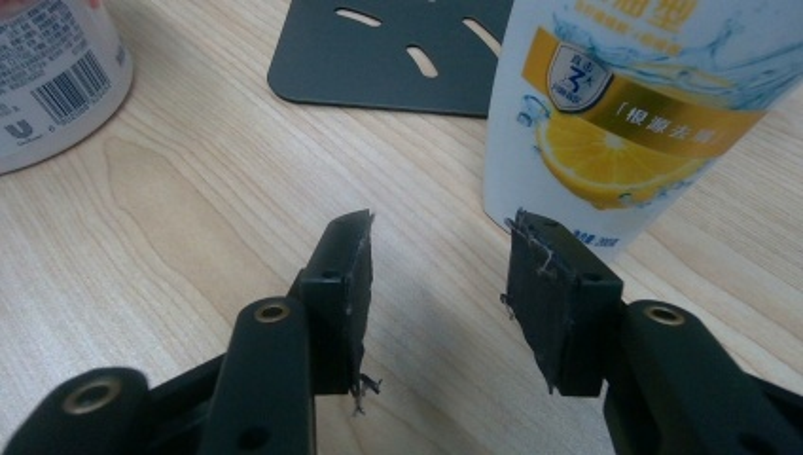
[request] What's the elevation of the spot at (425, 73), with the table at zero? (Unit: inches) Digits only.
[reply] 0.0
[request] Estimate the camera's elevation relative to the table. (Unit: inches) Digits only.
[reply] 4.6
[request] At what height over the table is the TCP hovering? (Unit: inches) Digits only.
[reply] 0.8
